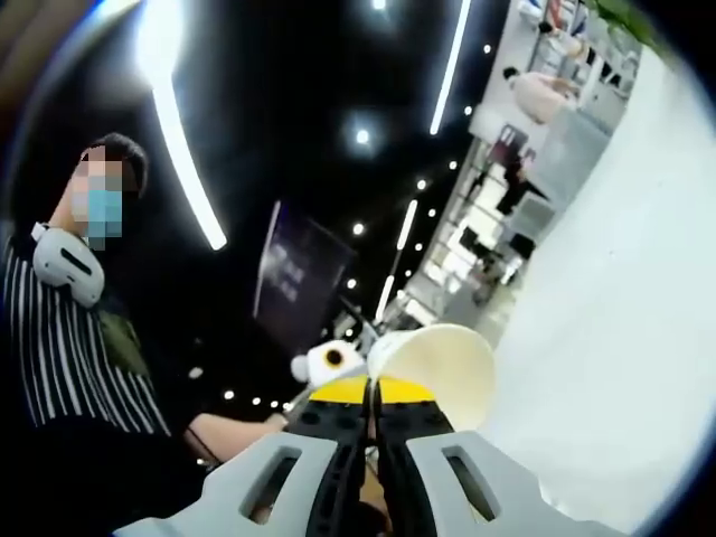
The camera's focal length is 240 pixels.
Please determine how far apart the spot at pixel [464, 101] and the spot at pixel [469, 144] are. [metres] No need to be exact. 1.22 m
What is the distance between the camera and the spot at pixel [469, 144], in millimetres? 4603 mm
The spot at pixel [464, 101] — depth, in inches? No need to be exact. 139 in
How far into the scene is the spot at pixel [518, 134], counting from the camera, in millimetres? 2144 mm
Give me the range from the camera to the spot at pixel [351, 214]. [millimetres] 3541 mm
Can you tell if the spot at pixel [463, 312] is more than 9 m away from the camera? No
